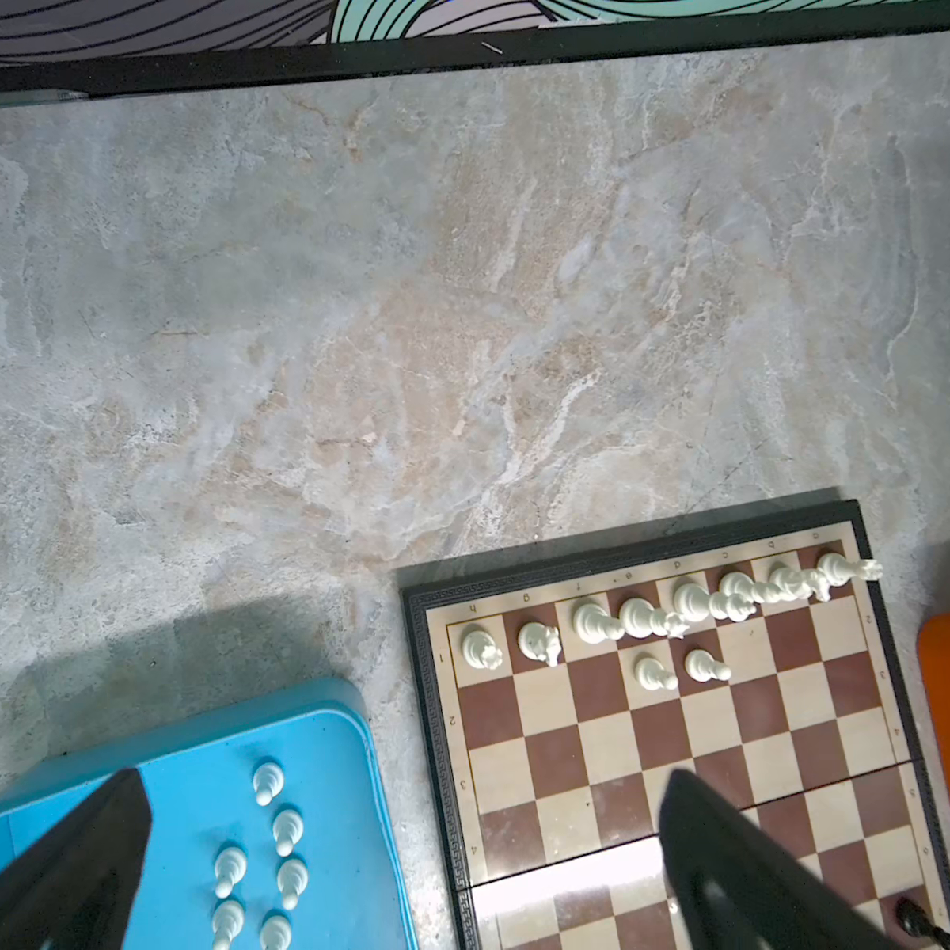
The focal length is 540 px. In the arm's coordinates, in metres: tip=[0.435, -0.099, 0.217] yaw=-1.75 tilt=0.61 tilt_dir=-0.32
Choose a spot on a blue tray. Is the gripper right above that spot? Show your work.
Blue tray: at (343, 902)
Spot straight below the gripper: (361, 639)
Offset right in the picture ≈ -0.009 m
Offset up in the picture ≈ -0.127 m
Picture right, in the arm's axes = (cos(yaw), sin(yaw)) = (cos(-1.75), sin(-1.75)) = (-0.178, -0.984)
Picture up, in the arm's axes = (-sin(yaw), cos(yaw)) = (0.984, -0.178)
Move = offset right × picture right + offset up × picture up = -0.009 × (-0.178, -0.984) + (-0.127) × (0.984, -0.178) = (-0.123, 0.031) m
Target = tip + move = (0.435, -0.099) + (-0.123, 0.031) = (0.312, -0.068) m
Length of the move = √((-0.123)² + 0.031²) = 0.127 m
Lined up (within 0.02 m)? 0.127 ≥ 0.02, so no
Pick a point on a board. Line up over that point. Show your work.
Board: at (559, 746)
Spot straight below the gripper: (361, 639)
Offset right in the picture ≈ 0.107 m
Offset up in the picture ≈ -0.053 m
Picture right, in the arm's axes = (cos(yaw), sin(yaw)) = (cos(-1.75), sin(-1.75)) = (-0.178, -0.984)
Picture up, in the arm's axes = (-sin(yaw), cos(yaw)) = (0.984, -0.178)
Move = offset right × picture right + offset up × picture up = 0.107 × (-0.178, -0.984) + (-0.053) × (0.984, -0.178) = (-0.071, -0.096) m
Target = tip + move = (0.435, -0.099) + (-0.071, -0.096) = (0.364, -0.195) m
Length of the move = √((-0.071)² + (-0.096)²) = 0.119 m
Lined up before moving (within 0.02 m)? 0.119 ≥ 0.02, so no
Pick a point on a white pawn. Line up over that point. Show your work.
White pawn: at (290, 875)
Spot straight below the gripper: (361, 639)
Offset right in the picture ≈ -0.035 m
Offset up in the picture ≈ -0.109 m
Picture right, in the arm's axes = (cos(yaw), sin(yaw)) = (cos(-1.75), sin(-1.75)) = (-0.178, -0.984)
Picture up, in the arm's axes = (-sin(yaw), cos(yaw)) = (0.984, -0.178)
Move = offset right × picture right + offset up × picture up = -0.035 × (-0.178, -0.984) + (-0.109) × (0.984, -0.178) = (-0.101, 0.054) m
Target = tip + move = (0.435, -0.099) + (-0.101, 0.054) = (0.334, -0.045) m
Length of the move = √((-0.101)² + 0.054²) = 0.115 m
Lined up before moving (within 0.02 m)? 0.115 ≥ 0.02, so no
